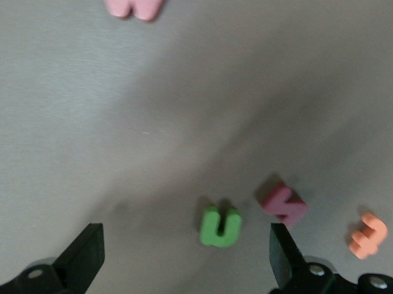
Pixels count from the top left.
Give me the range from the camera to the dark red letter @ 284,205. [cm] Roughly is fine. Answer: ~18 cm
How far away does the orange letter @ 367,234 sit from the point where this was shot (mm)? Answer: ~196 mm
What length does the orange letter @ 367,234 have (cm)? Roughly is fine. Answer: ~3 cm
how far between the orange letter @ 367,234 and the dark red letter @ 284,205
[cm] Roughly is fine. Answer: ~7 cm
